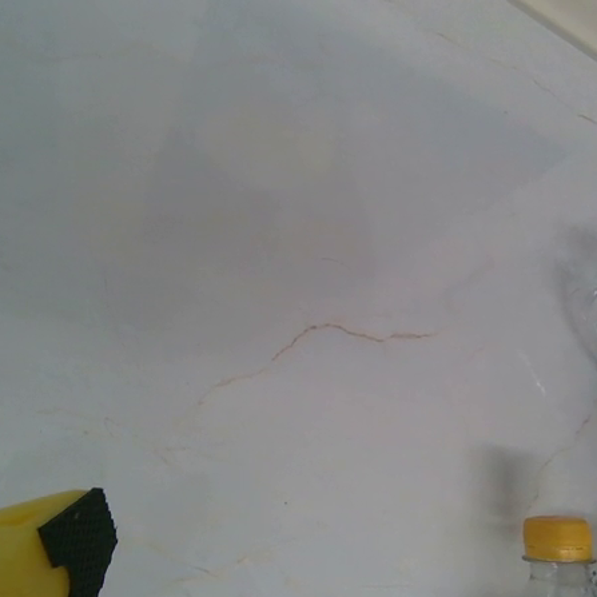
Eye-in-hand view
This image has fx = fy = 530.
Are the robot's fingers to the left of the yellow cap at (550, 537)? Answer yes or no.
Yes.
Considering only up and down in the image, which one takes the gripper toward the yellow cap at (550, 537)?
Down.
